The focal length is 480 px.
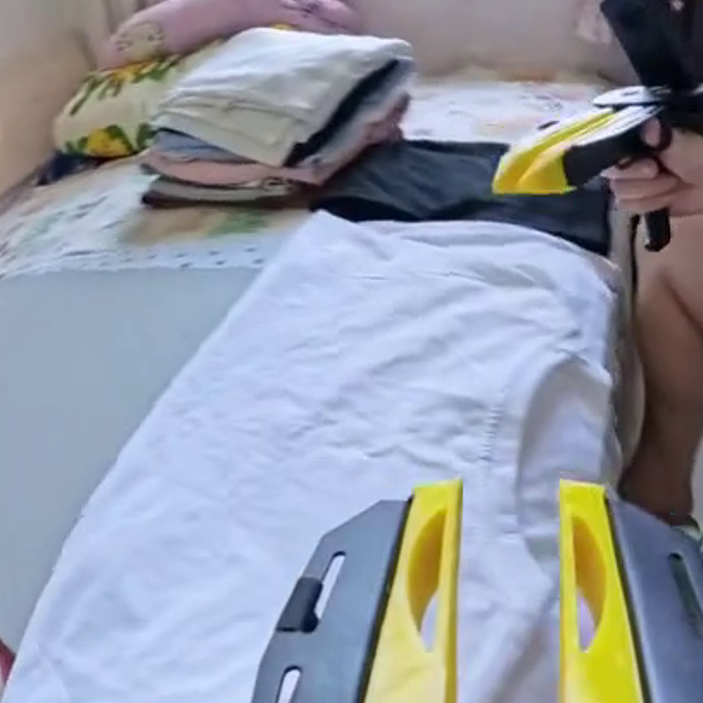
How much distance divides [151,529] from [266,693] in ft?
0.985

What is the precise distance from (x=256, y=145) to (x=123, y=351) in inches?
15.14

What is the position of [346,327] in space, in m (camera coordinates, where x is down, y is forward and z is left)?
(-0.021, 0.438, 0.005)

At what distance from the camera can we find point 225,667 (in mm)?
238

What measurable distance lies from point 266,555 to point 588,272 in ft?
1.319

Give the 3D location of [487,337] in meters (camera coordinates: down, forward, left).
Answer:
(-0.013, 0.391, -0.110)

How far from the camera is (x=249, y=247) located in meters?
0.653

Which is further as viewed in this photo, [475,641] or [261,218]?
[261,218]

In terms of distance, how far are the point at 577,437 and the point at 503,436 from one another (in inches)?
2.38

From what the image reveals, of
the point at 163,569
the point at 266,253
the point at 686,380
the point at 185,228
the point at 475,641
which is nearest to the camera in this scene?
the point at 475,641

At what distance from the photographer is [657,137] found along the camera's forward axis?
0.292 m

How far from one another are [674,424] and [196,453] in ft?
1.810

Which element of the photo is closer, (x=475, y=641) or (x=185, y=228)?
(x=475, y=641)

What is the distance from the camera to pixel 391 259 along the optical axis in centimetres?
51.6

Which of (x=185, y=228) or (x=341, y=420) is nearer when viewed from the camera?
(x=341, y=420)

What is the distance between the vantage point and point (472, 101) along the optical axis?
1152 mm

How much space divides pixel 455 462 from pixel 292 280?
0.295 m

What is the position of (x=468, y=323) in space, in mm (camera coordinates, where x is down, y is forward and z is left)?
(-25, 408, -98)

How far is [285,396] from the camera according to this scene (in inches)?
15.22

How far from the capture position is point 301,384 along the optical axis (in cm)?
39.3

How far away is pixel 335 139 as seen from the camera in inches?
29.30

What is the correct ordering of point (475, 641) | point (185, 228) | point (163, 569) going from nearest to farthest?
point (475, 641), point (163, 569), point (185, 228)

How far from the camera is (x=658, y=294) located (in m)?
0.456
